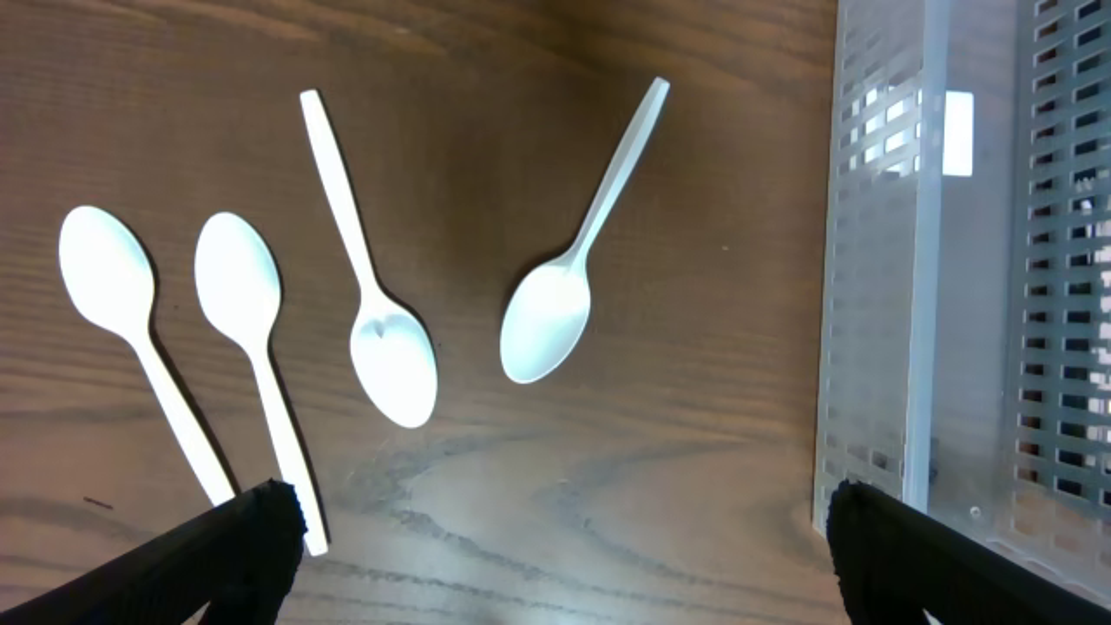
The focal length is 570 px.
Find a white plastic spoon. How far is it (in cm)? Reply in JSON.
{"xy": [391, 346], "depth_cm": 27.3}
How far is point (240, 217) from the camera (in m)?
0.269
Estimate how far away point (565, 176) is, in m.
0.284
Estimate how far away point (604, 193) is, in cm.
28.4
